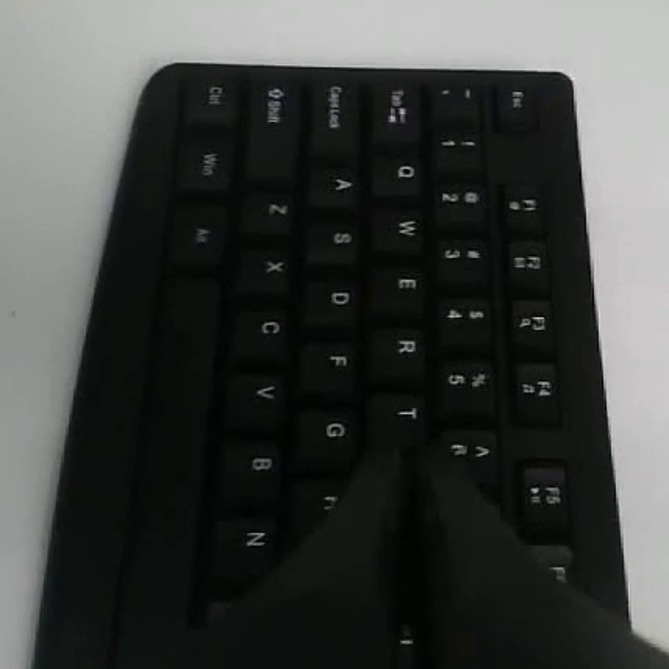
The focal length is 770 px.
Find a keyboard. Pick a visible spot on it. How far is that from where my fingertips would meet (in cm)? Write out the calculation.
Where the fingertips would meet: at (409, 542), depth ≈ 12.0 cm
Keyboard: at (346, 268), depth ≈ 21.7 cm
Forward = object depth - fingertip depth = 21.7 - 12.0 = 9.7 cm
Right of the fingertips ≈ -1.7 cm
Down from the fingertips ≈ -5.0 cm
Straight-line distance = √(forward² + right² + down²) = √(9.7² + (-1.7)² + (-5.0)²) = 11.0 cm
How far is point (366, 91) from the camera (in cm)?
24.2
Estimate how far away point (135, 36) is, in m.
0.27
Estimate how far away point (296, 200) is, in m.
0.23
